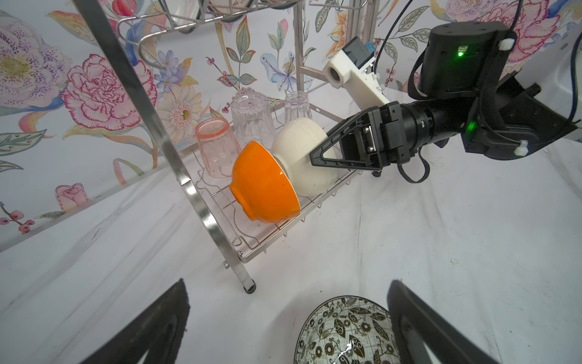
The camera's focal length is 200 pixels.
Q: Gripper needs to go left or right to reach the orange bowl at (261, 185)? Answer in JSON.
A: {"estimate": "left"}
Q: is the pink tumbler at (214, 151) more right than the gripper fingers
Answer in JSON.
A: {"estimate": false}
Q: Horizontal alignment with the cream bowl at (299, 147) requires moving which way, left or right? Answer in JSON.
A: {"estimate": "right"}
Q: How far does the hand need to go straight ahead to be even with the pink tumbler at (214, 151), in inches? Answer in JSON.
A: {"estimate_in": 10.3}
